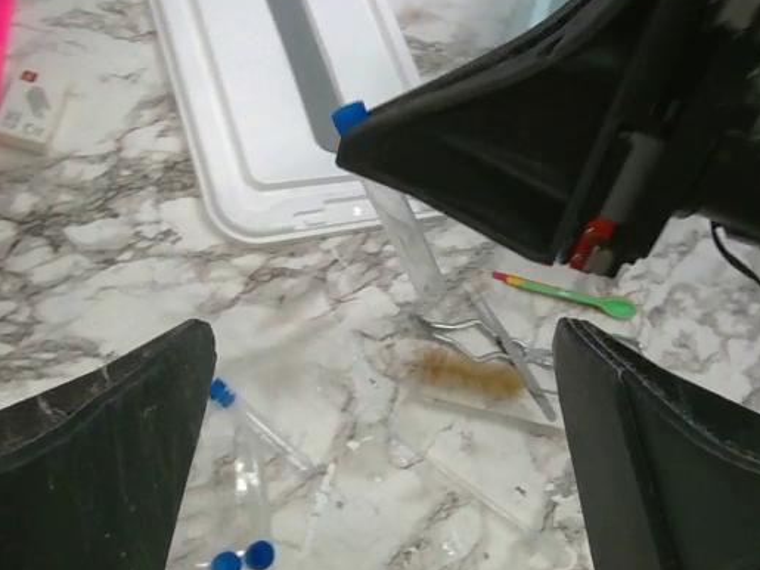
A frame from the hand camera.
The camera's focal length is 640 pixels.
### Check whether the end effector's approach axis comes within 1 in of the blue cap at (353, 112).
yep

